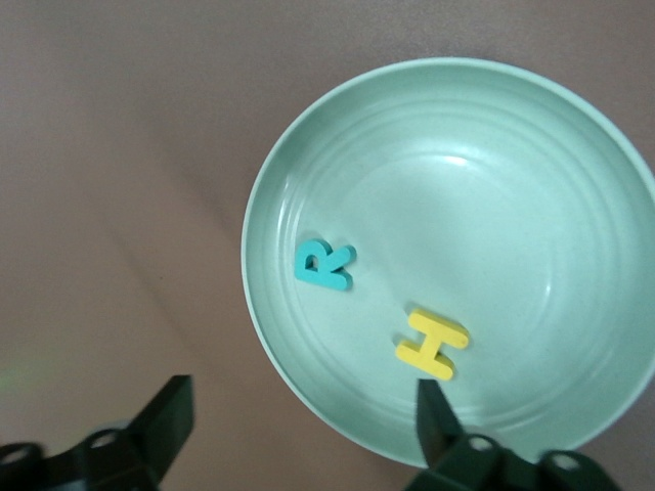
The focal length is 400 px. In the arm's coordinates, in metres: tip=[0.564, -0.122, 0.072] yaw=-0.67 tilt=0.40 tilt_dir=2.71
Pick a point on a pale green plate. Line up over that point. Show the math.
Pale green plate: at (489, 199)
Going straight down, the gripper lands at: (360, 335)
Offset right in the image ≈ 0.066 m
Offset up in the image ≈ 0.079 m
Image right, in the arm's axes = (cos(yaw), sin(yaw)) = (cos(-0.67), sin(-0.67)) = (0.784, -0.621)
Image up, in the arm's axes = (-sin(yaw), cos(yaw)) = (0.621, 0.784)
Move = offset right · image right + offset up · image up = 0.066 · (0.784, -0.621) + 0.079 · (0.621, 0.784) = (0.101, 0.021) m
Goal = tip + move = (0.564, -0.122) + (0.101, 0.021) = (0.665, -0.101) m
Distance to move = √(0.101² + 0.021²) = 0.103 m
Already lined up (within 0.02 m)? 0.103 ≥ 0.02, so no
